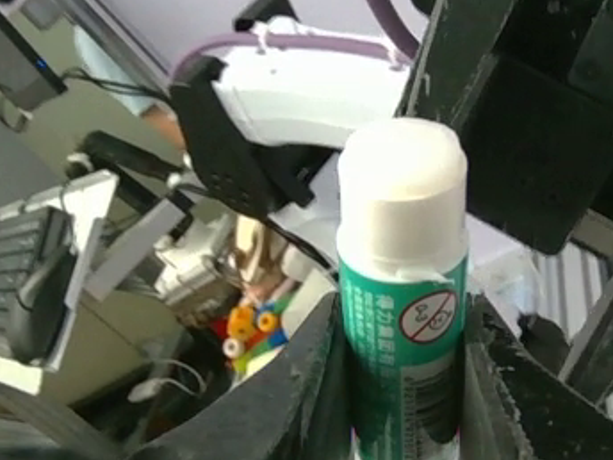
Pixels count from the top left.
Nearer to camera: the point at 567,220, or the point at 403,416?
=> point at 403,416
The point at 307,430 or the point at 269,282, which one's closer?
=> point at 307,430
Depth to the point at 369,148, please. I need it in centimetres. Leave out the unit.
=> 10.5
